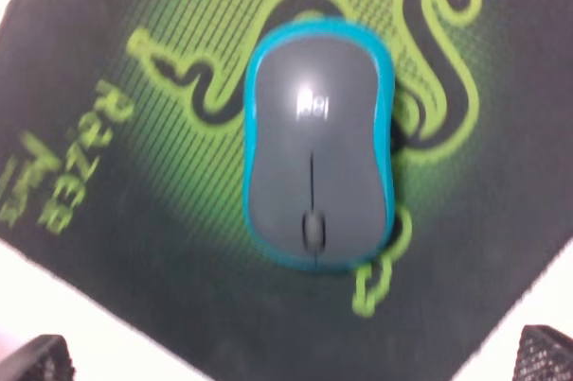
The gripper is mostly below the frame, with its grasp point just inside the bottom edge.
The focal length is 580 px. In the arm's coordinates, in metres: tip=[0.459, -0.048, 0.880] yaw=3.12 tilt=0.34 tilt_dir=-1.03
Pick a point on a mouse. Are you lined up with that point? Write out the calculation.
Mouse: at (317, 154)
Going straight down, the gripper lands at: (320, 270)
Gap right in the picture ≈ -0.001 m
Gap up in the picture ≈ 0.046 m
Picture right, in the arm's axes = (cos(yaw), sin(yaw)) = (cos(3.12), sin(3.12)) = (-1.000, 0.022)
Picture up, in the arm's axes = (-sin(yaw), cos(yaw)) = (-0.022, -1.000)
Move = gap right * picture right + gap up * picture up = -0.001 * (-1.000, 0.022) + 0.046 * (-0.022, -1.000) = (0.000, -0.046) m
Goal = tip + move = (0.459, -0.048) + (0.000, -0.046) = (0.459, -0.094) m
Distance to move = sqrt(0.000^2 + (-0.046)^2) = 0.046 m
Lined up (within 0.02 m)? 0.046 >= 0.02, so no
